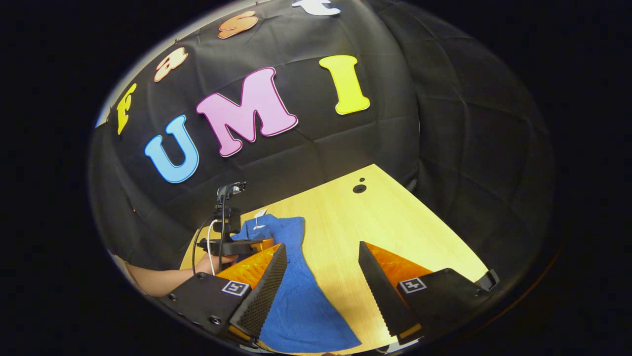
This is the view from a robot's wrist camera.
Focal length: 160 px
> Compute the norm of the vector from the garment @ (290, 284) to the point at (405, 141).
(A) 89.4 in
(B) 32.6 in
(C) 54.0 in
B
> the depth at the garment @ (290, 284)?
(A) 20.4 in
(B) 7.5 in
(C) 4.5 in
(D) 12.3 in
D
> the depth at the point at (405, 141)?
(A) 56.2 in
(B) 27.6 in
B
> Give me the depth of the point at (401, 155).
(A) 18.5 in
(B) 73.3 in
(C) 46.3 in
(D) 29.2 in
D
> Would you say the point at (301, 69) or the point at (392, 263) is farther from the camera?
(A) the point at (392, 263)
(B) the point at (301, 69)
B
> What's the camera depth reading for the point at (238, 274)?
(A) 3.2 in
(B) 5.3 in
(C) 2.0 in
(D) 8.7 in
A
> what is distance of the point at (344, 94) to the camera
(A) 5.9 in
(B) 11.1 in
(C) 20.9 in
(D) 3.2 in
C
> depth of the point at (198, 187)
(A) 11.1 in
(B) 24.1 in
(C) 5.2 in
B
